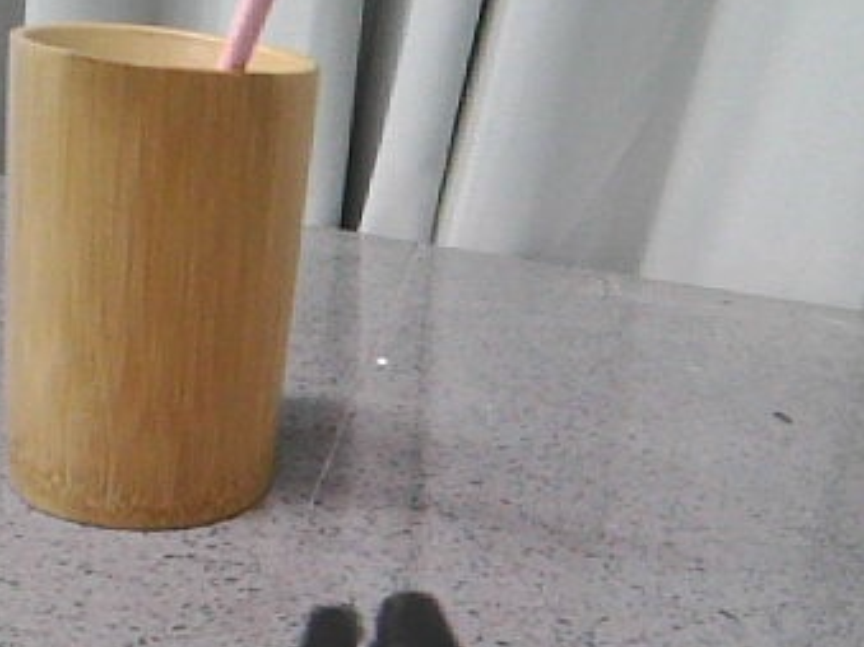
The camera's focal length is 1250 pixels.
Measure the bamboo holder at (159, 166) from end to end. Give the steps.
True span ≈ 14.7 cm
Endpoints: (145, 528), (164, 32)
Span in the image = sqrt((164 - 145)^2 + (528 - 32)^2) = 496 px
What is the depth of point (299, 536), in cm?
35.6
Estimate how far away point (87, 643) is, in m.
0.295
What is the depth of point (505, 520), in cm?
38.5
